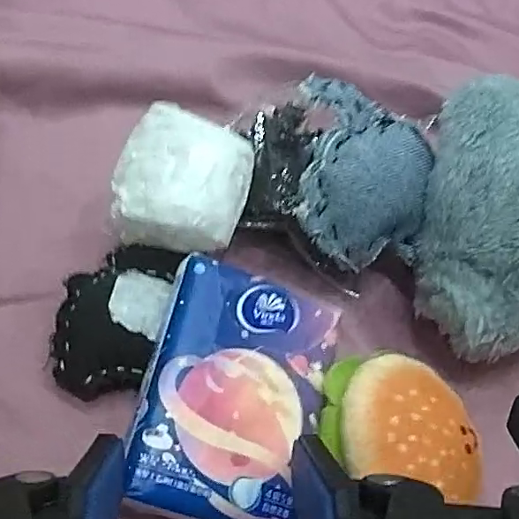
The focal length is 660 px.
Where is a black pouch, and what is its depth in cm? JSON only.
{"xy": [101, 327], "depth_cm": 19.1}
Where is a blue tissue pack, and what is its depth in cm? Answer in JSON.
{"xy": [229, 402], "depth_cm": 16.7}
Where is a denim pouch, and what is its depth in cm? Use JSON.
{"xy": [361, 199], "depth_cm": 19.7}
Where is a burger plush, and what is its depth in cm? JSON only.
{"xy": [405, 424], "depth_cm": 16.9}
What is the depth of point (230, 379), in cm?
16.9
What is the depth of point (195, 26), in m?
0.310
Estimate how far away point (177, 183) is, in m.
0.196
